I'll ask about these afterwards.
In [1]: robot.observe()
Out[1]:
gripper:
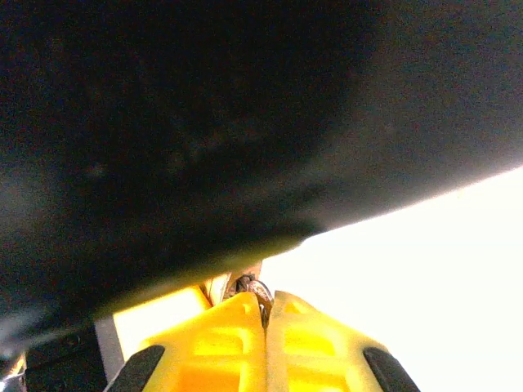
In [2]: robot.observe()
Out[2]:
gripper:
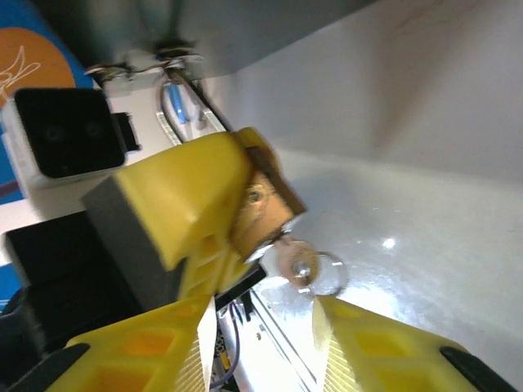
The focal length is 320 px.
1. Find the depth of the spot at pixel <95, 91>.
Depth: 160 mm.
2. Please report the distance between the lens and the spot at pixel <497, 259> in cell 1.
The spot at pixel <497, 259> in cell 1 sits about 60 mm away.
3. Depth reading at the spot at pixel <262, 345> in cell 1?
Around 64 mm.
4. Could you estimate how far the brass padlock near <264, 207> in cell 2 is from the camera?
95 mm from the camera.
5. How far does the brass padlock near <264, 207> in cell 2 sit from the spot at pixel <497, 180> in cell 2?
~59 mm
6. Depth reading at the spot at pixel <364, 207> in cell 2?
It's 127 mm away.
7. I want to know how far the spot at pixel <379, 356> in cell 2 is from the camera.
Roughly 60 mm.
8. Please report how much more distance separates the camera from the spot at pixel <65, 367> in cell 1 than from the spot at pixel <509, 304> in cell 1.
The gap is 74 mm.
